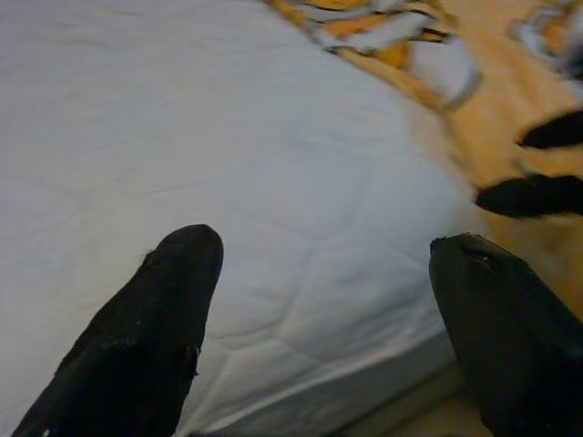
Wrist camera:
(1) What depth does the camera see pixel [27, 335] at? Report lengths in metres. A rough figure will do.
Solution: 0.28 m
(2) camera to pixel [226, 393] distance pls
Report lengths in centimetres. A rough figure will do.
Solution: 30 cm
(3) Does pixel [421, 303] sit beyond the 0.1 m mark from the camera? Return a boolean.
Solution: True
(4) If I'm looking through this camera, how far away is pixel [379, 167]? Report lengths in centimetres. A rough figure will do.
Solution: 36 cm
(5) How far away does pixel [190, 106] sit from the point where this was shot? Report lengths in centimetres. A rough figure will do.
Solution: 45 cm
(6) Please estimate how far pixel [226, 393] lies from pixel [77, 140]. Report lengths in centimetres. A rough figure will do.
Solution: 32 cm
